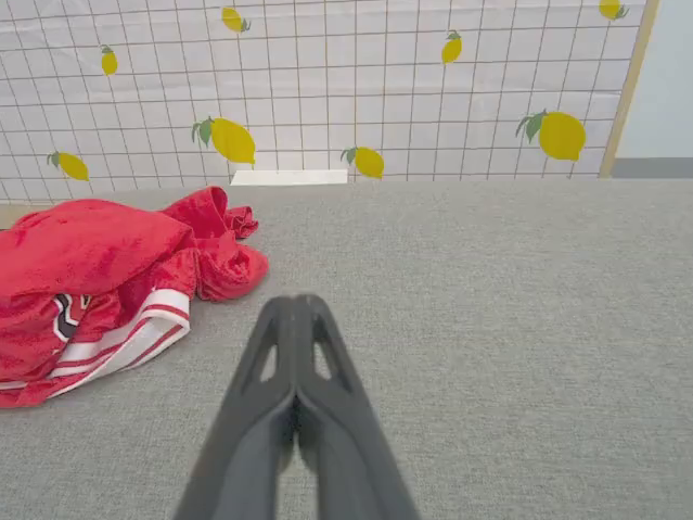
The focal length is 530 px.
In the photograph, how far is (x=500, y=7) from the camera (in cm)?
85.4

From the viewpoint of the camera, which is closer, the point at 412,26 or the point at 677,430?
the point at 677,430

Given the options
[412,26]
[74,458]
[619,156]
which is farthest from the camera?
[619,156]

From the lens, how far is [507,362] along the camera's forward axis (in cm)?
29.5

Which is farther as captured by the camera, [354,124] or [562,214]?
[354,124]

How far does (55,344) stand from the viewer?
0.259 meters

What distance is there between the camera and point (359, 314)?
1.070 ft

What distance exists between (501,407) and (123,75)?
0.880 meters

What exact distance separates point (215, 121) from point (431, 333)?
0.759m

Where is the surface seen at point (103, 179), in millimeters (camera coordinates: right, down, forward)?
(-487, -165, 1012)

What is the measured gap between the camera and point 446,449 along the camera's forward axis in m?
0.252

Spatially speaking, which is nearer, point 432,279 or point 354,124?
point 432,279

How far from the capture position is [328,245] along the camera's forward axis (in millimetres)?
389

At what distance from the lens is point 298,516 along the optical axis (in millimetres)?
225

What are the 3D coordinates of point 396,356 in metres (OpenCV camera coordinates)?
(0.027, 0.053, 0.298)

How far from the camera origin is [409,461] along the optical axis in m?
0.247

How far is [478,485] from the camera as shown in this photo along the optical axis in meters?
0.238

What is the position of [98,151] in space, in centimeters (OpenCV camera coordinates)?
(-48.1, -21.4, 97.6)

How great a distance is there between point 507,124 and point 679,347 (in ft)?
2.359

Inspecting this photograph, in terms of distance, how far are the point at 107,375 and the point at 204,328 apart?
0.206ft

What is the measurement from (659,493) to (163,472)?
22.1cm

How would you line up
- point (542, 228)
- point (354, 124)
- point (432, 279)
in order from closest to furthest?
point (432, 279) → point (542, 228) → point (354, 124)

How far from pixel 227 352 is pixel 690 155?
1.225 meters
